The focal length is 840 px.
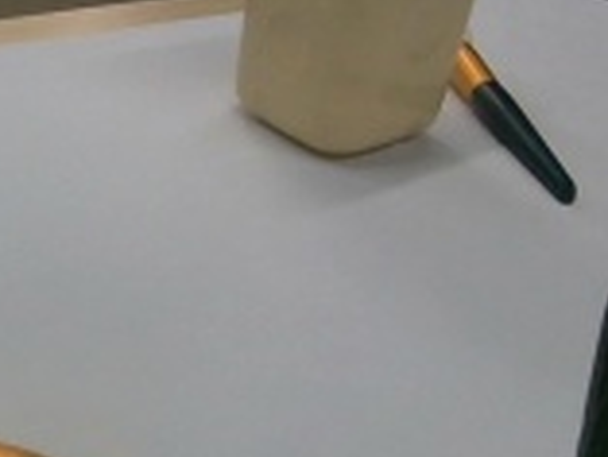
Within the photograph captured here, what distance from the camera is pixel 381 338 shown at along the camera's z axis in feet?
0.99

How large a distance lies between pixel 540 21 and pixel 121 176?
381mm

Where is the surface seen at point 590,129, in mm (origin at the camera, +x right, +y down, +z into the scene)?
(144, -50, 489)

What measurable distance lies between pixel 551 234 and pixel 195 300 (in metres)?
0.17

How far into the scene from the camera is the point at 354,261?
340 millimetres

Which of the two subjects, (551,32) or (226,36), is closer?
(226,36)

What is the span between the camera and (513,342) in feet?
1.04

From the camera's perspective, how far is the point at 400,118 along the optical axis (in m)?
0.41

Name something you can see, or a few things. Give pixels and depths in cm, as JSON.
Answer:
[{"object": "small makeup brush", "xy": [505, 121], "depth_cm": 45.4}, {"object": "cream square cup", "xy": [362, 9], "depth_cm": 36.6}]

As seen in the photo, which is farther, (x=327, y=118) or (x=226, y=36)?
(x=226, y=36)

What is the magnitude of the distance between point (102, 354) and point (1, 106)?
188 millimetres

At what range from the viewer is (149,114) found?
0.42m

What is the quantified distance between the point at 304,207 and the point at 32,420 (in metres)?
0.17

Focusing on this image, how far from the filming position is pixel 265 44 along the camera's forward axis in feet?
1.32

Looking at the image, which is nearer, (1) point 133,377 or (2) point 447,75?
(1) point 133,377

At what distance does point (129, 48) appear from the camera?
489 millimetres

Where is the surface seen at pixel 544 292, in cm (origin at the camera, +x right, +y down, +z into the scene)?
(8.7, 2.5, 34.8)

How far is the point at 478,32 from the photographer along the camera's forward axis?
599 millimetres
